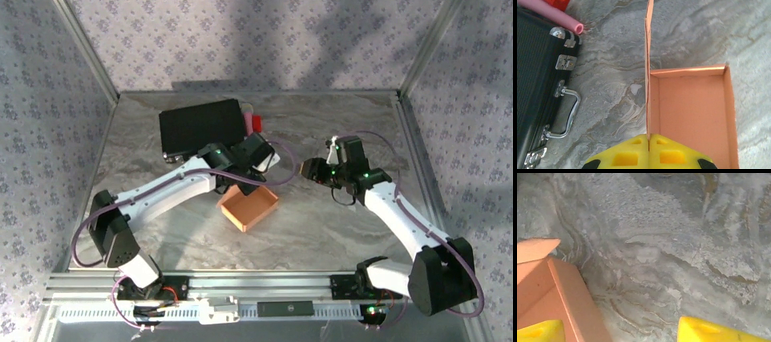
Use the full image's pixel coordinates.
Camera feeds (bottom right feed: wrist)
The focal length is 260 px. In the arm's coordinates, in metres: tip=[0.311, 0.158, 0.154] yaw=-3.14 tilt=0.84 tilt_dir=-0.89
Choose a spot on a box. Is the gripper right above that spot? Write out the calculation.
Box: at (518, 293)
Going straight down, the gripper lands at: (721, 301)
Gap right in the image ~ -0.191 m
Gap up in the image ~ 0.005 m
Image right, in the arm's axes = (cos(yaw), sin(yaw)) = (cos(-3.14), sin(-3.14)) = (-1.000, -0.002)
Image up, in the arm's axes = (-sin(yaw), cos(yaw)) = (0.002, -1.000)
Move = gap right * image right + gap up * image up = -0.191 * (-1.000, -0.002) + 0.005 * (0.002, -1.000) = (0.191, -0.005) m
Goal = tip + move = (0.311, 0.158) + (0.191, -0.005) = (0.502, 0.153) m
Length of the move = sqrt(0.191**2 + (-0.005)**2) = 0.191 m
Lined up (within 0.02 m)? 0.191 >= 0.02, so no
